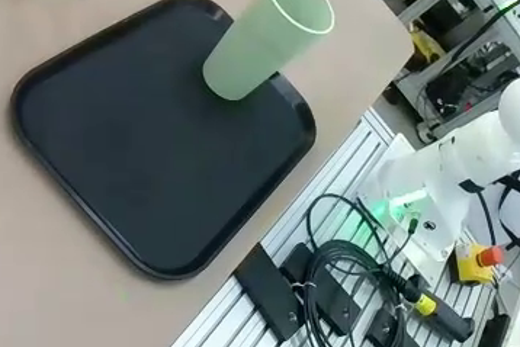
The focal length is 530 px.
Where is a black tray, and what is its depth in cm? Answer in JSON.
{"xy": [169, 164], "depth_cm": 55.4}
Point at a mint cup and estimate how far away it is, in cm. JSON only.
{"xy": [247, 45], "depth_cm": 55.0}
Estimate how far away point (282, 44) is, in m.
0.53
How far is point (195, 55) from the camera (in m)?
0.63
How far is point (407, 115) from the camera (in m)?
2.66
